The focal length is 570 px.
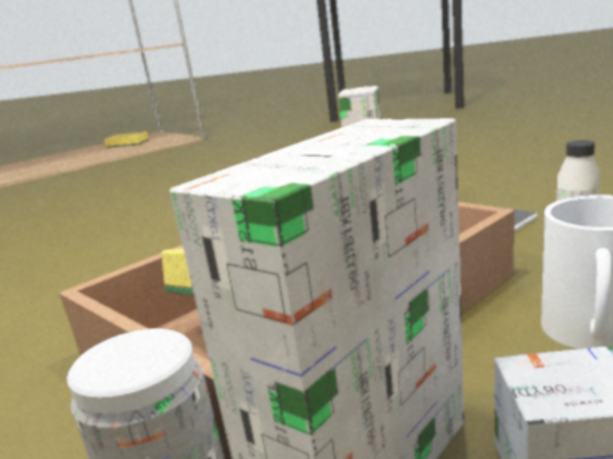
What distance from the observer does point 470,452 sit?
372 mm

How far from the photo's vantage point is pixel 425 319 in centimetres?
33.3

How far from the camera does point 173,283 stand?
0.542m

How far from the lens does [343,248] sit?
0.259 metres

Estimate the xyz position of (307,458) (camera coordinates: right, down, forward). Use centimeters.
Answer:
(0.1, 10.8, 26.3)

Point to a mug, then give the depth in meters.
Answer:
(579,266), 0.447 meters

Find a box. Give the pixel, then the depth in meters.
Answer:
[331,328], 0.259 meters

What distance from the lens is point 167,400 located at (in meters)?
0.322

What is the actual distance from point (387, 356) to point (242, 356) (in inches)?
3.21

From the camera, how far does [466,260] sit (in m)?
0.544

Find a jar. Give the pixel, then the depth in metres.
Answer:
(148, 429), 0.315 metres

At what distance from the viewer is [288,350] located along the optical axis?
24.4cm

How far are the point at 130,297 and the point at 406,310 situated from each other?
35.6 cm

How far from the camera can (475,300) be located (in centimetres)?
56.9

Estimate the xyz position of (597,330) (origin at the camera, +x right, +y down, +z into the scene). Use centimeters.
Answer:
(22.2, 7.7, 42.4)
